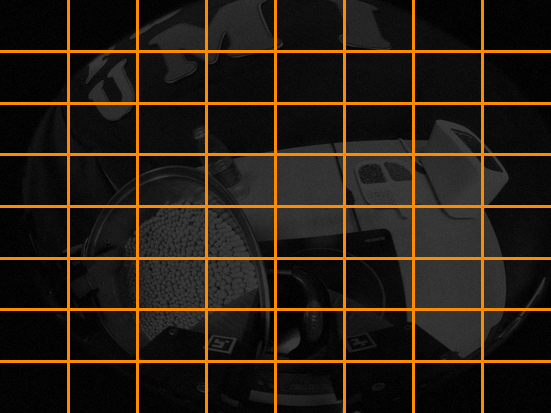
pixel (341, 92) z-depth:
0.35 m
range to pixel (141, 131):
0.50 m
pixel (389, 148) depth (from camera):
0.41 m
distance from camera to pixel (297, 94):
0.38 m
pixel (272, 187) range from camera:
0.42 m
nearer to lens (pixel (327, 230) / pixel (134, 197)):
pixel (134, 197)
